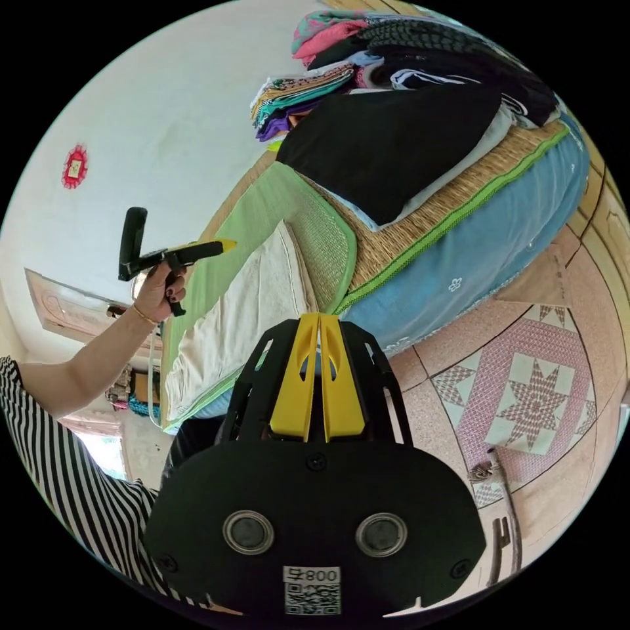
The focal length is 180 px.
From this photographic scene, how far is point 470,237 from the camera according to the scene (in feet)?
0.640

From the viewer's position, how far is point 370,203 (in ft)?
0.674

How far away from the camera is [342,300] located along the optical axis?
274 mm

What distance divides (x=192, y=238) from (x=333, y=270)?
169.3cm

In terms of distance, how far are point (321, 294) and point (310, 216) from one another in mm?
211

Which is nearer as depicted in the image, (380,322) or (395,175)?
(395,175)

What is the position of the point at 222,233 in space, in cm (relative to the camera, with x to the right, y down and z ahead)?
(-51.3, -47.2, 85.9)

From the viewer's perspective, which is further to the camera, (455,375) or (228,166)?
(228,166)

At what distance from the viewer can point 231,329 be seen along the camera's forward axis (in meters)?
0.471

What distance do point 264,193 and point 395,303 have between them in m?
0.693

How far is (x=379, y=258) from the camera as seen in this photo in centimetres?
25.3

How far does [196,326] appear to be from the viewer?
672 millimetres

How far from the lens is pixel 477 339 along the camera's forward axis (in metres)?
0.625

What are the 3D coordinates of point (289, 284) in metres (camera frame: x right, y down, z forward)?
(-0.052, -0.070, 0.348)

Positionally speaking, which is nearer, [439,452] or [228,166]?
[439,452]

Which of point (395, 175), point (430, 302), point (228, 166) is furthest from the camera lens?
point (228, 166)

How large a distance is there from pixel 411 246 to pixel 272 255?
316 mm

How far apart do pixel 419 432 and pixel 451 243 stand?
853 millimetres

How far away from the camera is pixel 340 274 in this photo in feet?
0.938

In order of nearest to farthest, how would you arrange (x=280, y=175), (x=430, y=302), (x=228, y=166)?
1. (x=430, y=302)
2. (x=280, y=175)
3. (x=228, y=166)

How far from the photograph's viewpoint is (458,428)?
587 millimetres

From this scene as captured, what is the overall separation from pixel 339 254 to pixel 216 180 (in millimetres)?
1459

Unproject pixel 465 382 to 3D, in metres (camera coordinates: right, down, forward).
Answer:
(0.653, 0.268, 0.623)
